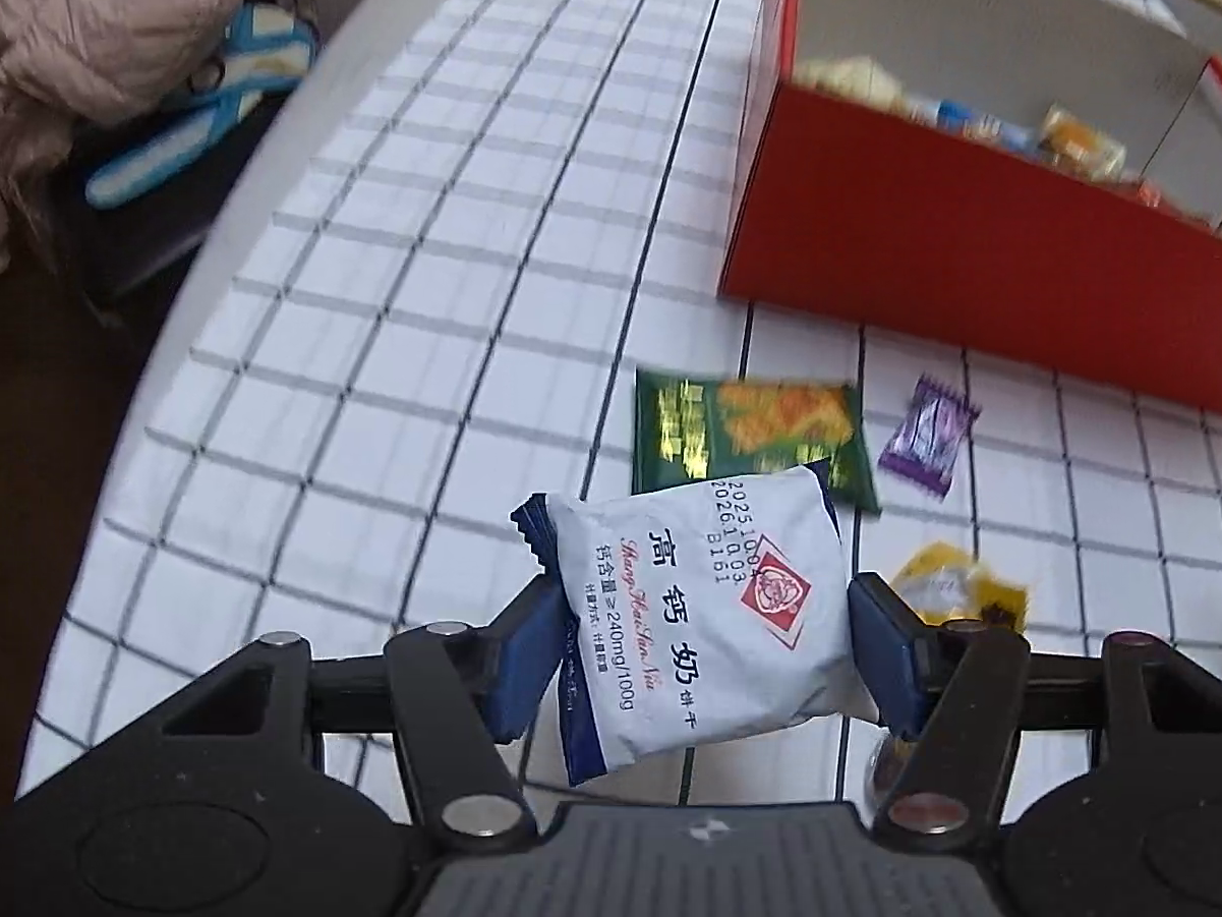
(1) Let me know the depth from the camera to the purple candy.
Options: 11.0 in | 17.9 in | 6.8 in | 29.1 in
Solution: 11.0 in
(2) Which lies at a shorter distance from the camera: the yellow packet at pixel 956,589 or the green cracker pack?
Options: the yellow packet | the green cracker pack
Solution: the yellow packet
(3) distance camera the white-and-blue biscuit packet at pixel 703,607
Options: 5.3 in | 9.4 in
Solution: 5.3 in
